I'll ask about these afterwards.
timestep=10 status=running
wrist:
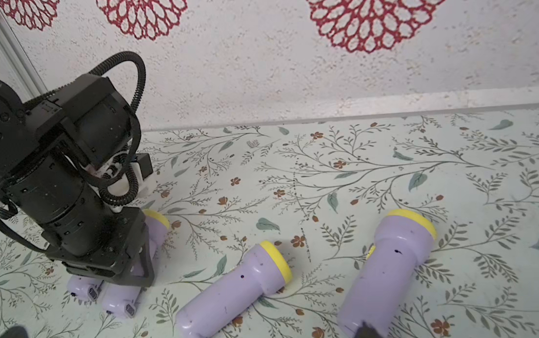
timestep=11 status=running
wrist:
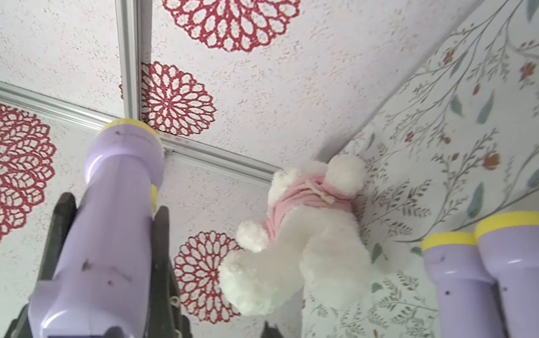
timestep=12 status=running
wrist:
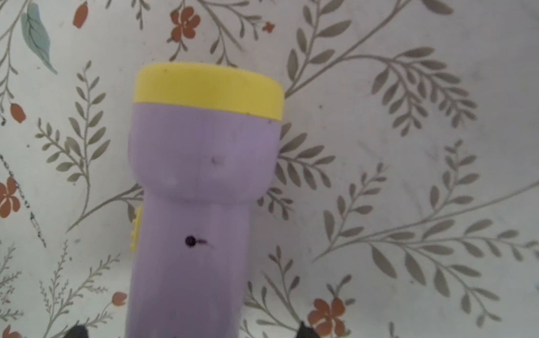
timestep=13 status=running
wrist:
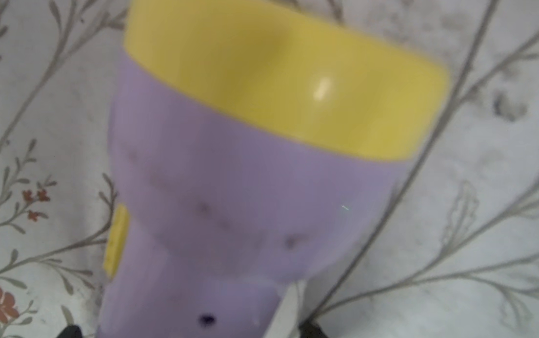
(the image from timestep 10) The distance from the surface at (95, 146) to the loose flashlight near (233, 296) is 18.9 centimeters.
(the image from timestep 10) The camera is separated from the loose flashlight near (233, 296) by 32.6 centimeters.
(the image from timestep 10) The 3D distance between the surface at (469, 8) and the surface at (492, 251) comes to 29.4 centimeters.
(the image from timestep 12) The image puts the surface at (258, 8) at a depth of 12.6 centimeters.
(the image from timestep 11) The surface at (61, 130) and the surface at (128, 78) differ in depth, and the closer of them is the surface at (128, 78).
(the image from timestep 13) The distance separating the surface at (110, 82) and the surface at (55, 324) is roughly 8.7 centimeters.
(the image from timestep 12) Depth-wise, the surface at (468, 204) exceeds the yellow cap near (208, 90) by 4.2 centimeters.
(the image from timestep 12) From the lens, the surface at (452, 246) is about 12.4 centimeters away.
